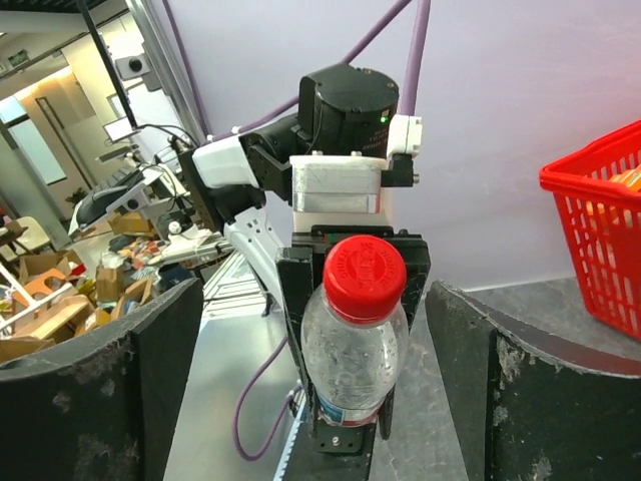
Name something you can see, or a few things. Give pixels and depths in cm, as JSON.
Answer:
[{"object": "red cap", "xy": [364, 277], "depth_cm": 14.8}]

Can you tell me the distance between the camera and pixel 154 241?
4.331 m

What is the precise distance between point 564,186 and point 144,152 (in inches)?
173.61

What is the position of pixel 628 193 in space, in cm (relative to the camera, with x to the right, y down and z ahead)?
(31.2, -4.8, 39.1)

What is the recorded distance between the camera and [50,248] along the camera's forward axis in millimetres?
5066

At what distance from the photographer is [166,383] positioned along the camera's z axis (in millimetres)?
114

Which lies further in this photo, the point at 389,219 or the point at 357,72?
the point at 357,72

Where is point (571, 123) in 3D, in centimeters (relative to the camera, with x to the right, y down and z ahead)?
(40.8, -19.1, 62.7)

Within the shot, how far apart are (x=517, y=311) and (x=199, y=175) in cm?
54.0

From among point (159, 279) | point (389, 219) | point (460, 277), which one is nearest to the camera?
point (389, 219)

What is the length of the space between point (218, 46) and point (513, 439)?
77.8 centimetres

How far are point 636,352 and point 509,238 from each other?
0.285 meters

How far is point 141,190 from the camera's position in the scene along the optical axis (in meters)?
0.753

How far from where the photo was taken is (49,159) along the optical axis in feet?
16.117

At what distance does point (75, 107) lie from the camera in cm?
454.1

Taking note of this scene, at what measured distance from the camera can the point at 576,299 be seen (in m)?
0.620

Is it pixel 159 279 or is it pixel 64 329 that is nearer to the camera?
pixel 64 329

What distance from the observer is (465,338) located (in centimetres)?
11.2
